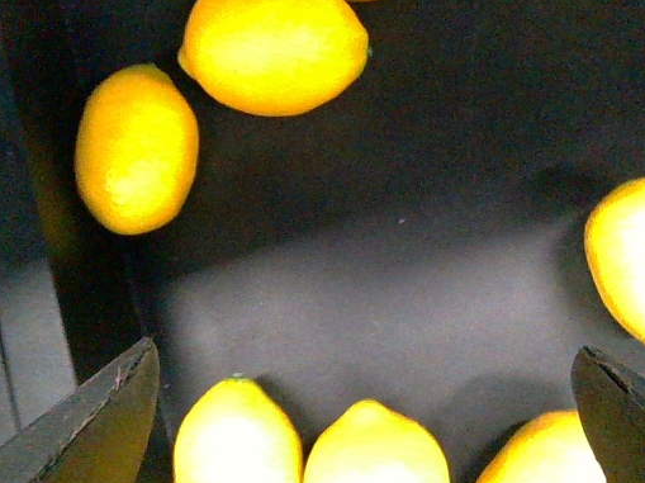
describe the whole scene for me The wrist camera is looking into a dark bin with yellow lemons scattered around its edges. The middle of the bin is mostly empty, and a gripper finger shows at each lower side. The lighting is uneven, with some of the fruit overexposed.
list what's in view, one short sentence Several lemons in a dark bin, with two gripper fingertips at the lower edges.
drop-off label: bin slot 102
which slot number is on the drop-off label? Slot 102
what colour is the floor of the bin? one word Black
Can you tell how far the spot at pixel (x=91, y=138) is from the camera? The camera is 0.229 meters from the spot at pixel (x=91, y=138).
